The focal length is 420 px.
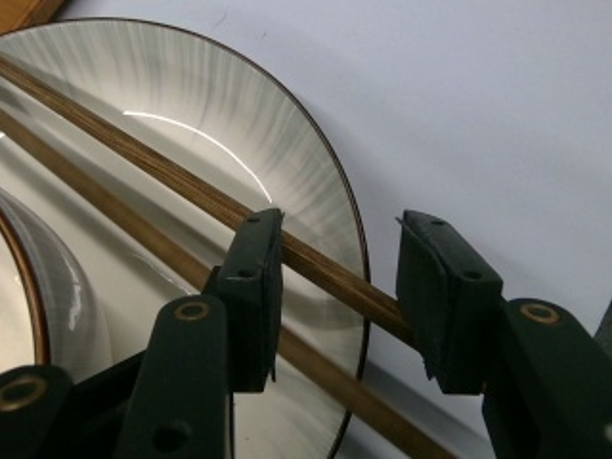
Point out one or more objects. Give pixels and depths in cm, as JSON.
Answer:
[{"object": "pale striped plate", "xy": [217, 106], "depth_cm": 14.2}]

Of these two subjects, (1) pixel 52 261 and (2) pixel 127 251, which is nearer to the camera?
(1) pixel 52 261

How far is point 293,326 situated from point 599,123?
0.140m

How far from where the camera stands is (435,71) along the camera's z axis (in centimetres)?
16.5

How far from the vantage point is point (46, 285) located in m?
0.080

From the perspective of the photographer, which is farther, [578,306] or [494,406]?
[578,306]

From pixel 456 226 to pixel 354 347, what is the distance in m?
0.073

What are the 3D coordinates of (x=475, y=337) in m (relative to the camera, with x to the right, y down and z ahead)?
(0.031, 0.020, 0.076)

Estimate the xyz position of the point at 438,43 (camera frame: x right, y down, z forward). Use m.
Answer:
(0.054, -0.076, 0.168)

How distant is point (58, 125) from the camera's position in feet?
0.485

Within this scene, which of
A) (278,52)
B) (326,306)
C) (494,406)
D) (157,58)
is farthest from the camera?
(278,52)

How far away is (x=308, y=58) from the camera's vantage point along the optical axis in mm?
167

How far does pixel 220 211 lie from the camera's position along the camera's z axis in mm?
137

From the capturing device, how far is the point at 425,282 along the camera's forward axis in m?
0.086

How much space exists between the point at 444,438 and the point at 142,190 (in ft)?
0.433

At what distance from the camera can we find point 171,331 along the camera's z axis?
0.213 feet

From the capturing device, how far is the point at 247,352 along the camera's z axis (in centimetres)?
7.5

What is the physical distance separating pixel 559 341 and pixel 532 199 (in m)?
0.104
